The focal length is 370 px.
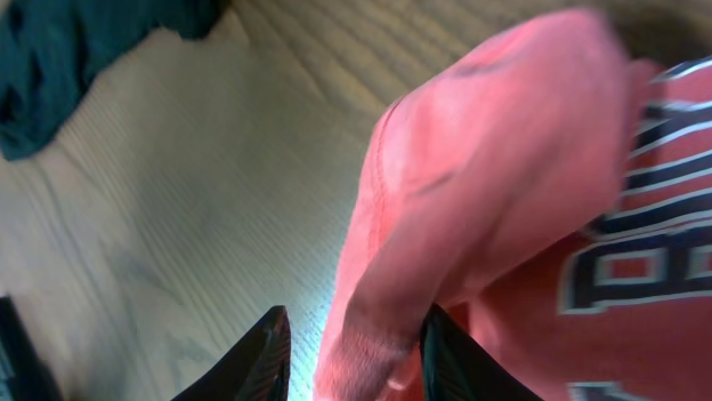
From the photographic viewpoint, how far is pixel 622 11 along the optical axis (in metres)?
0.151

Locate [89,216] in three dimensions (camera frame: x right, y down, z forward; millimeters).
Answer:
(-245, 15, 335)

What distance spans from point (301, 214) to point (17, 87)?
1.248 feet

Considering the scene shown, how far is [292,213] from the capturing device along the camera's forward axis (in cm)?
22.7

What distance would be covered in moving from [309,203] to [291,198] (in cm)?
1.4

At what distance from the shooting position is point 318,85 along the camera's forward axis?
220 mm

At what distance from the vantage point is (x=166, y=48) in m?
0.289

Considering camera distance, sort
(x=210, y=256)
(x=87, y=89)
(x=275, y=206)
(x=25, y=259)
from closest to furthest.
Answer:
(x=275, y=206) → (x=210, y=256) → (x=87, y=89) → (x=25, y=259)

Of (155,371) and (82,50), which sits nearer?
(155,371)

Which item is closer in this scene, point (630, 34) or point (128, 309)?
point (630, 34)

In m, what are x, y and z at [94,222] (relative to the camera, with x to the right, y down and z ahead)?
(-0.237, 0.020, 0.331)

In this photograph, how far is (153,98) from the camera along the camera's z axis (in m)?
0.295

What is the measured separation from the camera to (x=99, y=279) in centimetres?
32.4

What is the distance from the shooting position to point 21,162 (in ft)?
1.322

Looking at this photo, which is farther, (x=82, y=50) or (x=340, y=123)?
(x=82, y=50)

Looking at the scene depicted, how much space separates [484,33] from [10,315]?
1.745 feet

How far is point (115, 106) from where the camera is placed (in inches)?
12.60

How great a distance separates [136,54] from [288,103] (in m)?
0.174

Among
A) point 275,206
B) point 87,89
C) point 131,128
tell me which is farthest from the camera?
point 87,89

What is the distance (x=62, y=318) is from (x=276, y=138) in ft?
0.995

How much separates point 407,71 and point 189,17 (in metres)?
0.165

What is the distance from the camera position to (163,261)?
0.283m

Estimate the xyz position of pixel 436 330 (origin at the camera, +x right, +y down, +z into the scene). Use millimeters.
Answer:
(17, 27, 78)
